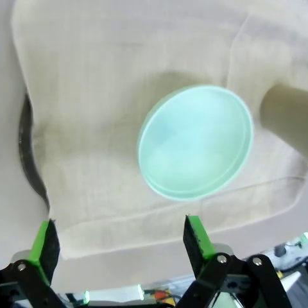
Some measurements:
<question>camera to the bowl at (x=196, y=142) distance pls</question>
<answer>It's roughly 236 mm from the lens.</answer>
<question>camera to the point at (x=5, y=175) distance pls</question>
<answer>It's roughly 223 mm from the lens.</answer>
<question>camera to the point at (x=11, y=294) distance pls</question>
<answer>It's roughly 83 mm from the lens.</answer>
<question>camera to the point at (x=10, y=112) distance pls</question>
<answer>It's roughly 195 mm from the lens.</answer>
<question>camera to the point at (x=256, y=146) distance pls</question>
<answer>It's roughly 296 mm from the lens.</answer>
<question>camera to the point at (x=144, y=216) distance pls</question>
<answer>It's roughly 298 mm from the lens.</answer>
